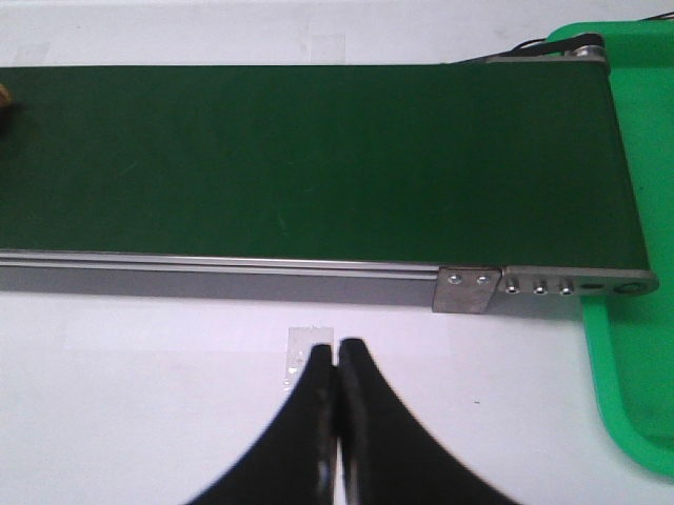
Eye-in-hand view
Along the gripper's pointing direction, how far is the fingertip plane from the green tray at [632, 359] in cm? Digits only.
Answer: 17.7
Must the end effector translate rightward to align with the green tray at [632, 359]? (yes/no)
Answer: yes
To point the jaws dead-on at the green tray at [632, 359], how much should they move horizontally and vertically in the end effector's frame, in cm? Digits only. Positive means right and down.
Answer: (17.8, 10.9)
